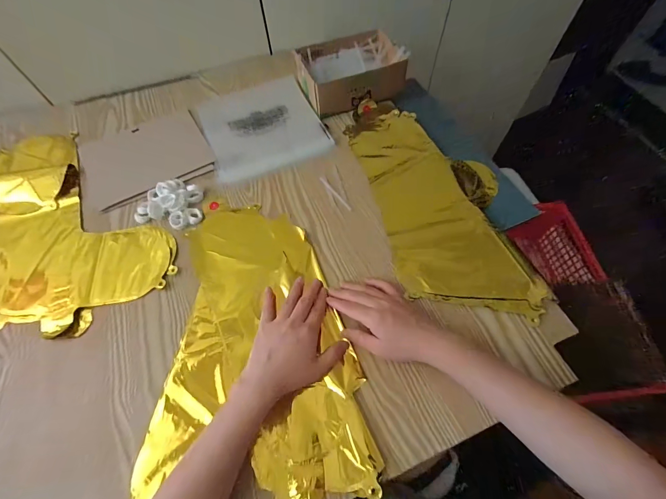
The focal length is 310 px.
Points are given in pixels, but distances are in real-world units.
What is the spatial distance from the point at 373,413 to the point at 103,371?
13.32 inches

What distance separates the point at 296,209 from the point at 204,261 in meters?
0.160

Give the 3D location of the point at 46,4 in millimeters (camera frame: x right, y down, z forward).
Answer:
(-502, -429, 542)

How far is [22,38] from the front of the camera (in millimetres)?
551

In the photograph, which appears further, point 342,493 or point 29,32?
point 29,32

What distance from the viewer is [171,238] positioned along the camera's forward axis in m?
0.474

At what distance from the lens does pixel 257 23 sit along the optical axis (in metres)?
0.691

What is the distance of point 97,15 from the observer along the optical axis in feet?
1.947

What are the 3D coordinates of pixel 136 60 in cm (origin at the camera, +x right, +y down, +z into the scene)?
(-42.8, -41.2, 67.5)

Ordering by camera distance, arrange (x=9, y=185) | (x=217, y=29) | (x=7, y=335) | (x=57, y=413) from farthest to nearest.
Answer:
(x=217, y=29) → (x=9, y=185) → (x=7, y=335) → (x=57, y=413)

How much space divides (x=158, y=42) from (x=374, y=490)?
886 millimetres

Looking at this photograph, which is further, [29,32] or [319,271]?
[29,32]

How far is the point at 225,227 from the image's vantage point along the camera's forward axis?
486mm

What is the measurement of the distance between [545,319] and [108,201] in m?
0.671

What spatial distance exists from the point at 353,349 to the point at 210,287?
0.216 meters

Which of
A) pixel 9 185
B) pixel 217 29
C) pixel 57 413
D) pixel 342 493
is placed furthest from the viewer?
pixel 217 29

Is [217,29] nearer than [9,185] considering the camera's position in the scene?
No

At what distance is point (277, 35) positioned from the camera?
2.310 feet

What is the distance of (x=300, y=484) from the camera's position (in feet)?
1.056

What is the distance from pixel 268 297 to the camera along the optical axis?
0.411m

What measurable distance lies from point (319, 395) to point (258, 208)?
295 millimetres

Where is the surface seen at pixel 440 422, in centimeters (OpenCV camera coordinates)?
(12.0, 19.4, 34.6)

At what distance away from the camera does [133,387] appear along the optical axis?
14.86 inches
